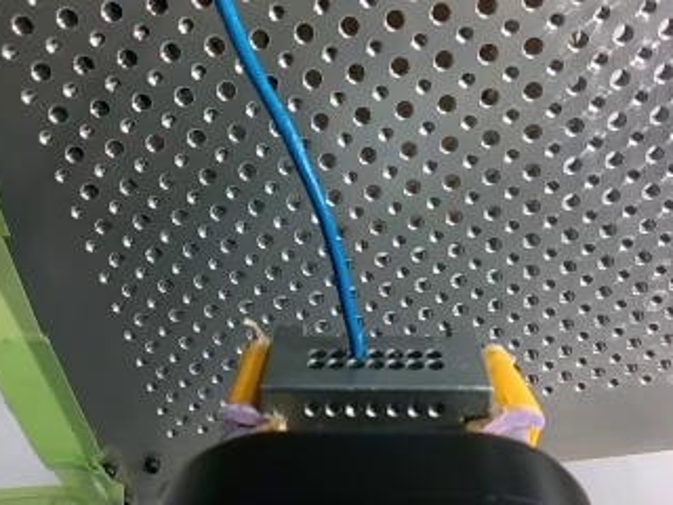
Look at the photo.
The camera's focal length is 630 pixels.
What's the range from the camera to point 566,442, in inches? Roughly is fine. 16 inches or so.
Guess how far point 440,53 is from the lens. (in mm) Its depth is about 282 millimetres.
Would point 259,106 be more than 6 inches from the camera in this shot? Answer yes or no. yes
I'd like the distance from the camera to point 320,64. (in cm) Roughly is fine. I'd say 28 centimetres.
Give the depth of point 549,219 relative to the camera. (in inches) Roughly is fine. It's about 13 inches away.
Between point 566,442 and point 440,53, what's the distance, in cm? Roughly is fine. Best guess: 27 centimetres.
